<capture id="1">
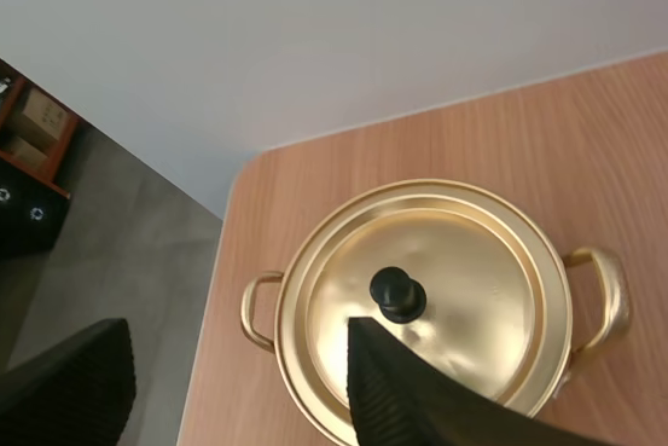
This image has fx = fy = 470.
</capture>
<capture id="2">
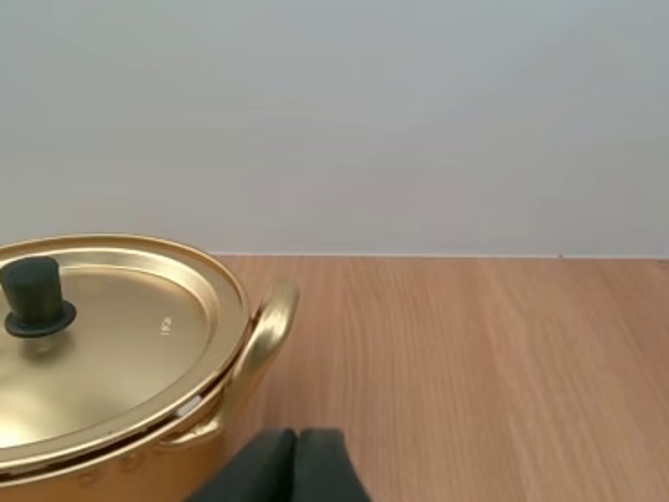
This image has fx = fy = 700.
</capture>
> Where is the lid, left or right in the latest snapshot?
left
